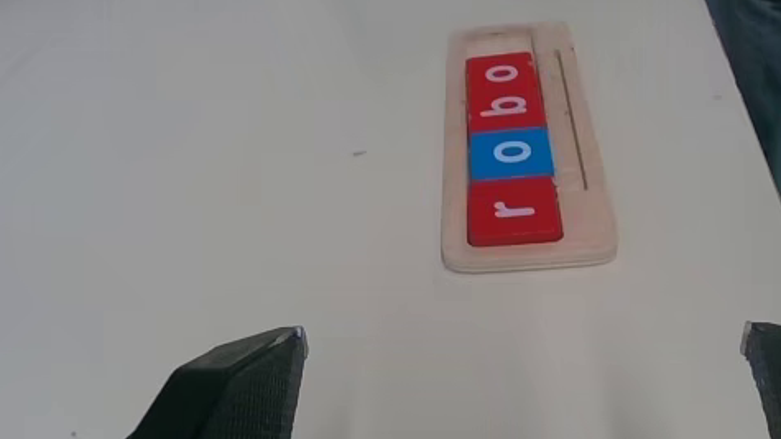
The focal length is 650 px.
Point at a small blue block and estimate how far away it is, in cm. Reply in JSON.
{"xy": [499, 153], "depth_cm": 23.6}
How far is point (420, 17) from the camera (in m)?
0.327
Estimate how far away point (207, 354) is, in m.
0.087
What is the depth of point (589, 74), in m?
0.275
